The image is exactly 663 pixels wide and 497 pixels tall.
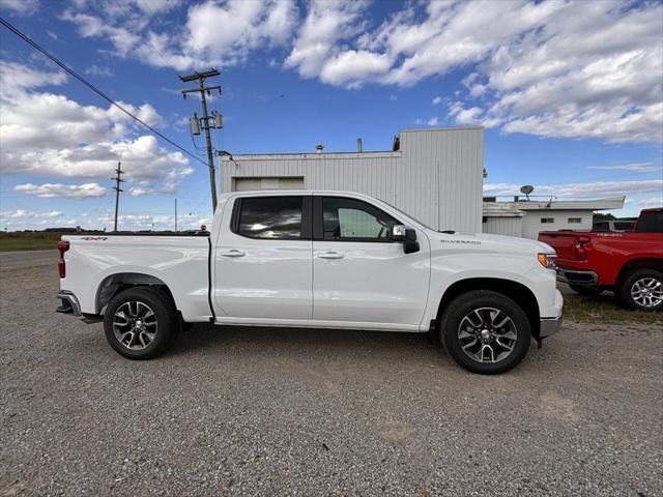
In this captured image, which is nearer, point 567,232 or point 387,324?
point 387,324

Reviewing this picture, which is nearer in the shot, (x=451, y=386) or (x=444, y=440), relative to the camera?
(x=444, y=440)

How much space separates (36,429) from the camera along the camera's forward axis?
8.84ft

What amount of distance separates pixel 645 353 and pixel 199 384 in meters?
4.95

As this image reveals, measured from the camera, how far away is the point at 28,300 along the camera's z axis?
7605 millimetres

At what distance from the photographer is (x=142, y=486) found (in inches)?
83.7

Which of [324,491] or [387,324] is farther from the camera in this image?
[387,324]

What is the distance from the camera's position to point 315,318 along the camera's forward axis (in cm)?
391

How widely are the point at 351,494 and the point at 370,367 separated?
1.84 meters

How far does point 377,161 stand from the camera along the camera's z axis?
14680 mm

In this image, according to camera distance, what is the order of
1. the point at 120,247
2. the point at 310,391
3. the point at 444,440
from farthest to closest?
the point at 120,247 → the point at 310,391 → the point at 444,440

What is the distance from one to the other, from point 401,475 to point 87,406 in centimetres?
256

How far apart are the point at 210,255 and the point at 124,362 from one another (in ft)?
4.96

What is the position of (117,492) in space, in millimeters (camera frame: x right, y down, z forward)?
(-1202, 1371, 2076)

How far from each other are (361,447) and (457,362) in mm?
1641

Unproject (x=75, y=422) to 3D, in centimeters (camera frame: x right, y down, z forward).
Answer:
(-193, 131, 278)

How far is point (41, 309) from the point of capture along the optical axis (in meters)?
6.79

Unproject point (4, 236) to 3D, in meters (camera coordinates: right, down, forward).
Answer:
(-49.00, -1.79, 55.38)

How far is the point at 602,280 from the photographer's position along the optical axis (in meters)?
6.32

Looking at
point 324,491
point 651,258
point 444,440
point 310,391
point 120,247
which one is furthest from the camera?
point 651,258

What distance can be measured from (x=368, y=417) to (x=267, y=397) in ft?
2.96

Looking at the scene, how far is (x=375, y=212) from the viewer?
3.97 meters

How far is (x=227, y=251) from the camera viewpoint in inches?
155
